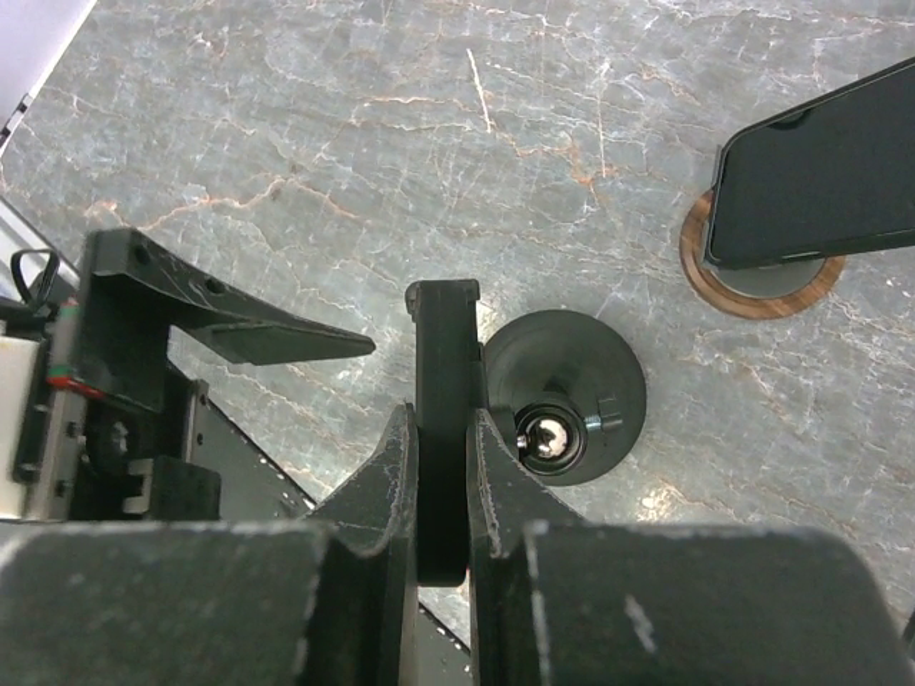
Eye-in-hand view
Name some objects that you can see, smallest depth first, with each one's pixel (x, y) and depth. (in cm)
- black smartphone: [832, 173], 23.7 cm
- round wooden phone stand: [785, 290], 33.2 cm
- black round stand: [572, 388], 35.1 cm

